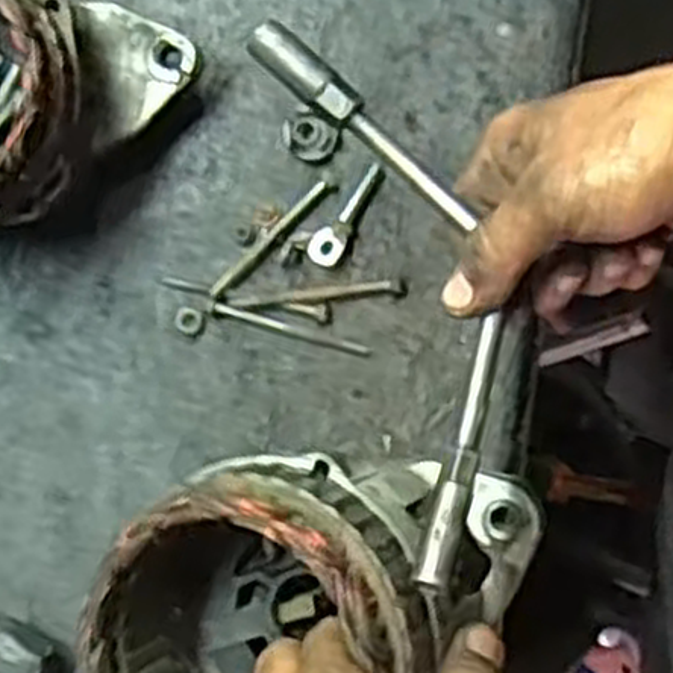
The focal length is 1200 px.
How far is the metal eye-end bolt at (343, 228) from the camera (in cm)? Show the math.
Edge pixels: (382, 170), (314, 265)
Physical span ≈ 5.3 cm
Span in the image = √((382 - 314)² + (265 - 170)²) = 117 px
Depth = focal length × physical span / span in the image = 1200 × 5.3 / 117 = 54.4 cm
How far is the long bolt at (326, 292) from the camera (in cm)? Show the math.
Edge pixels: (228, 303), (404, 286)
Physical span ≈ 8.1 cm
Span in the image = √((404 - 228)² + (303 - 286)²) = 177 px
Depth = focal length × physical span / span in the image = 1200 × 8.1 / 177 = 54.9 cm
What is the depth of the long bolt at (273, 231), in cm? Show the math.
Edge pixels: (330, 178), (210, 297)
Physical span ≈ 7.8 cm
Span in the image = √((330 - 210)² + (297 - 178)²) = 169 px
Depth = focal length × physical span / span in the image = 1200 × 7.8 / 169 = 55.4 cm
